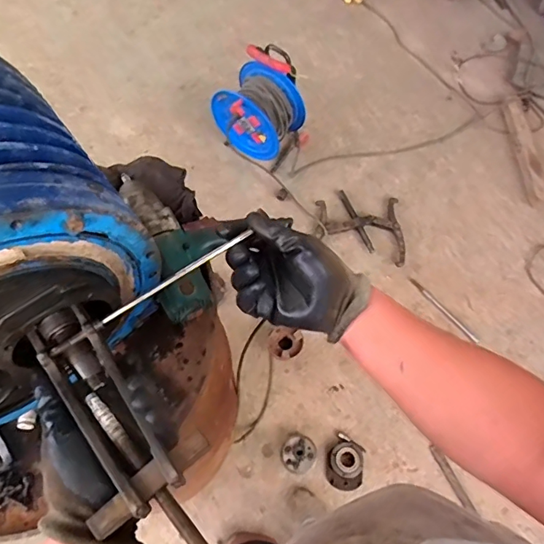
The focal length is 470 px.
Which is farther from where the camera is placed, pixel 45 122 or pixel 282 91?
pixel 282 91

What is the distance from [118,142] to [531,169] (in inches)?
72.23

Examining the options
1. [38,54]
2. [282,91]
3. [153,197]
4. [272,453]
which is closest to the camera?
[153,197]

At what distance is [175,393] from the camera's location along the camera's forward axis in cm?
67.3

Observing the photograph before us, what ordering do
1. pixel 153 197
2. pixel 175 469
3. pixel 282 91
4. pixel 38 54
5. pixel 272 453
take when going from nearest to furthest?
1. pixel 175 469
2. pixel 153 197
3. pixel 272 453
4. pixel 282 91
5. pixel 38 54

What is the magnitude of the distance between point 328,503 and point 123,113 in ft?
6.022

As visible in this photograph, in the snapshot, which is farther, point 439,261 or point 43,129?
point 439,261

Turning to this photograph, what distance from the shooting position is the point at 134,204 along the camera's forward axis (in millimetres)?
721

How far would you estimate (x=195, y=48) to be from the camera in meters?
2.333

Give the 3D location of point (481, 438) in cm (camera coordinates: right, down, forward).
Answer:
(19.0, 15.1, 42.9)

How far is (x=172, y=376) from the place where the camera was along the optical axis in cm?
68.6

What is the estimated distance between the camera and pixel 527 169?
7.090 ft

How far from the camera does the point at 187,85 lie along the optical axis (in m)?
2.279

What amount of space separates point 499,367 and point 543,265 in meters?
1.666

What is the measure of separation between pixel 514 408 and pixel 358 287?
0.178 meters

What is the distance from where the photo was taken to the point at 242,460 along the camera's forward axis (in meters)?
1.479

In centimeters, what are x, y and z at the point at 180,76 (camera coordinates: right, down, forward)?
(-44.5, -94.8, 230.1)

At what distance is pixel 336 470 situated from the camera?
4.797 feet

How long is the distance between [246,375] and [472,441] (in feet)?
3.966

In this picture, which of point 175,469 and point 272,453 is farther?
point 272,453

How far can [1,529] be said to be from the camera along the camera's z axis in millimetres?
599

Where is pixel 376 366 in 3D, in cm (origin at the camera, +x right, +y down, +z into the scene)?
(10.6, 9.6, 48.3)

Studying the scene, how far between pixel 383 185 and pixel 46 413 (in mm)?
1826
